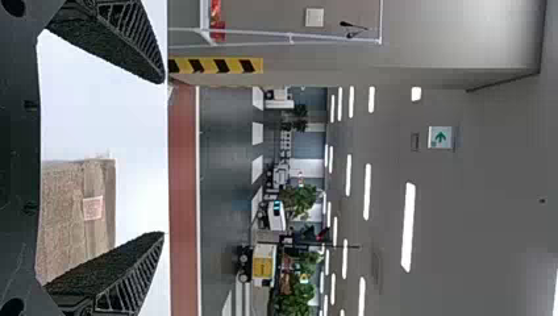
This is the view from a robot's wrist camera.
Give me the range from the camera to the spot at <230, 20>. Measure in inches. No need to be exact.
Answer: 80 in
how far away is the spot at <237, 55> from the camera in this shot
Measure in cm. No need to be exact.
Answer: 205 cm
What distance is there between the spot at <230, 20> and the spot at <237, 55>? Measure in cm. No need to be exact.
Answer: 26 cm
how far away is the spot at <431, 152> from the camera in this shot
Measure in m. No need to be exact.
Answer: 3.47 m
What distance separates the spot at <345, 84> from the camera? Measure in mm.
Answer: 2677 mm
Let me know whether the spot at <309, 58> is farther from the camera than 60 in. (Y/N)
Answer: Y
